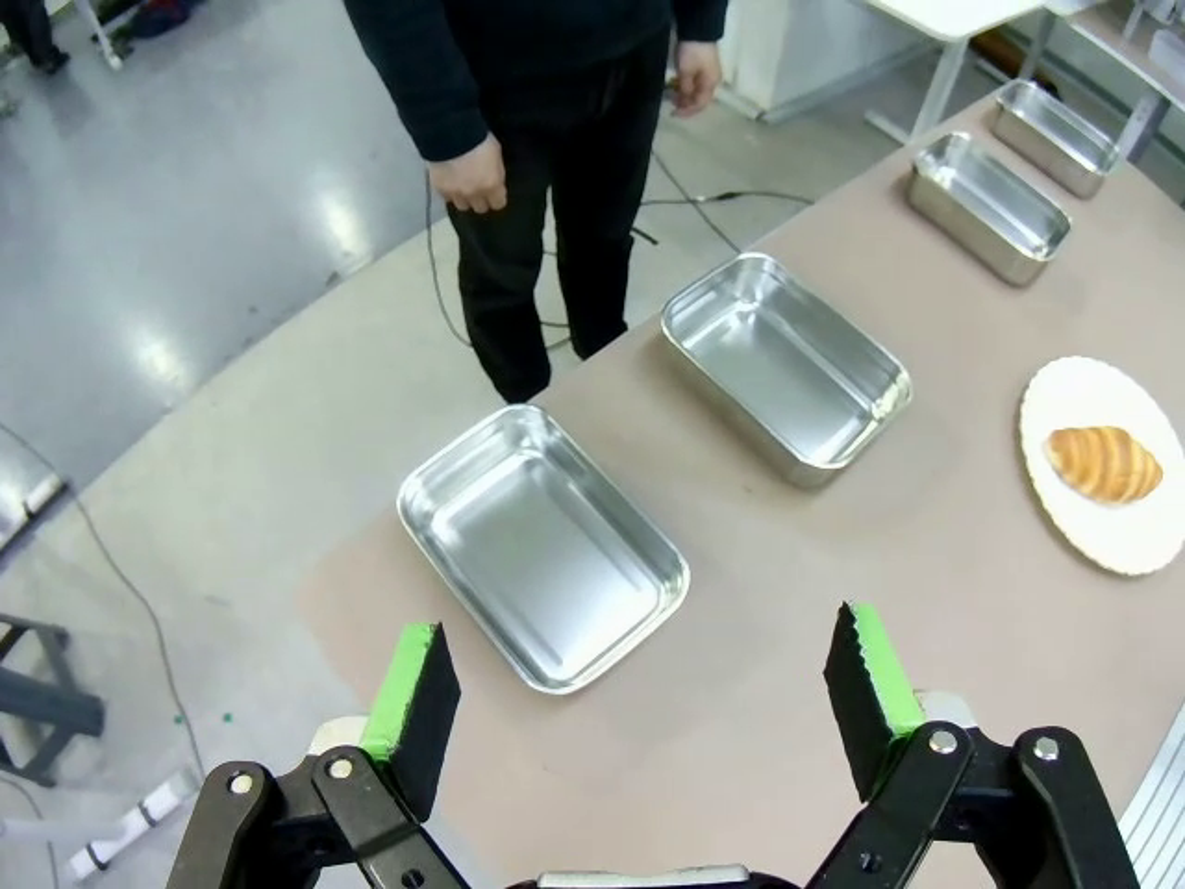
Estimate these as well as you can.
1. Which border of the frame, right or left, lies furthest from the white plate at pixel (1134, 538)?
left
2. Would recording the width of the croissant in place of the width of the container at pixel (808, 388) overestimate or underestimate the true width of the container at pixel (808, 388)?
underestimate
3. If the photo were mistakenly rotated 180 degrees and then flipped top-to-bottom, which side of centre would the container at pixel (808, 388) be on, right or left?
left
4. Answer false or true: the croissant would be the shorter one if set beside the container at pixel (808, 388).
true
